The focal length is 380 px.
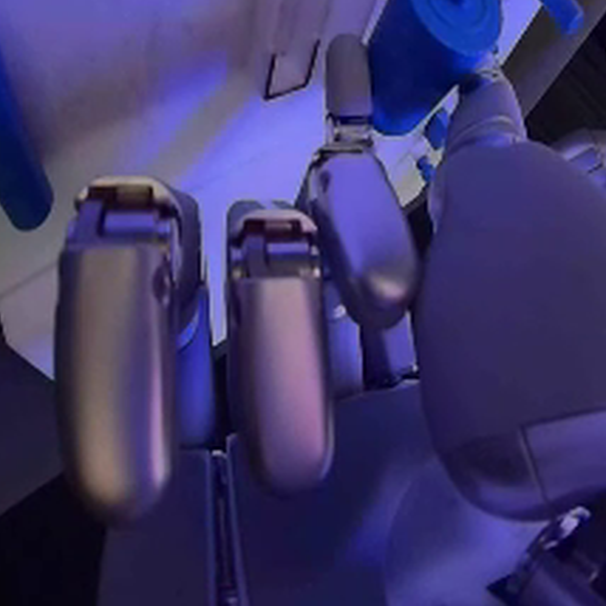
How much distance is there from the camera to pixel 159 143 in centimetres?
12.7

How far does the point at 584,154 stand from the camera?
0.933ft

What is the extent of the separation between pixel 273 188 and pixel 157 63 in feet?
0.346

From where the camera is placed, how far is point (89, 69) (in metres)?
0.088

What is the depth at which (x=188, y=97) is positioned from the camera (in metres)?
0.118

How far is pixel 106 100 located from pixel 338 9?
7.3 centimetres

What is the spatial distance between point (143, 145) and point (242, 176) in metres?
0.060

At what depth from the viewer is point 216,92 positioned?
0.123 meters

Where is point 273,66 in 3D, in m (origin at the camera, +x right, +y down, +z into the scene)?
(-0.012, -0.058, 0.112)

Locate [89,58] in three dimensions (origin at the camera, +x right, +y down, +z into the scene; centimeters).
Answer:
(-5.9, -4.5, 8.6)

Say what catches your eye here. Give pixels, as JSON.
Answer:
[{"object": "blue cylinder", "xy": [431, 32]}]

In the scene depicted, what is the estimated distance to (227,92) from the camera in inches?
4.95

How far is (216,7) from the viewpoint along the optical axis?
9.5 cm

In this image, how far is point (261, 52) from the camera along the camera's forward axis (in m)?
0.110
